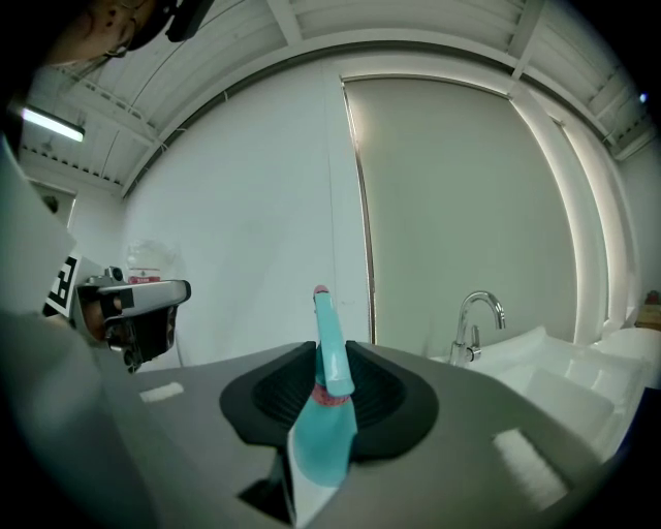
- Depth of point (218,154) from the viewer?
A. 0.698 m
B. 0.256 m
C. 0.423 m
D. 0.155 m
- A
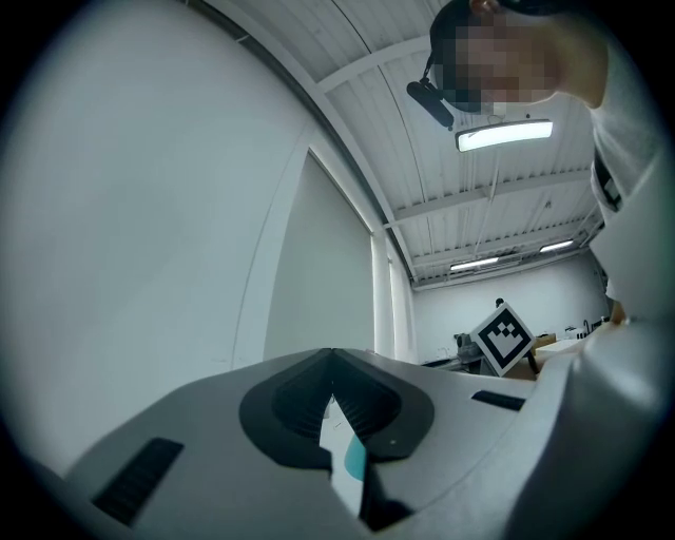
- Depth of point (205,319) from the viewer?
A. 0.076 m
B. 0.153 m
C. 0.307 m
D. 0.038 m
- C
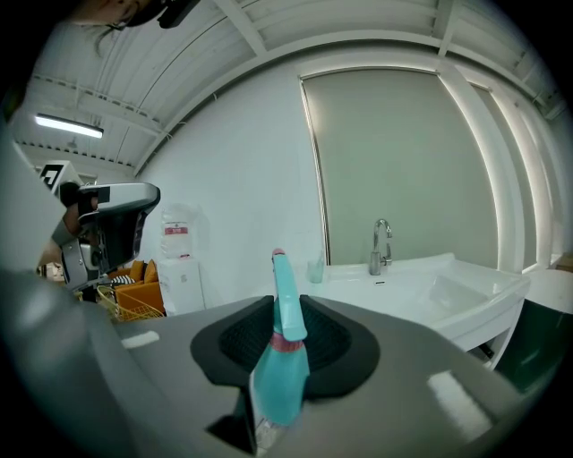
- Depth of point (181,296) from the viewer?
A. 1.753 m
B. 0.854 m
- B
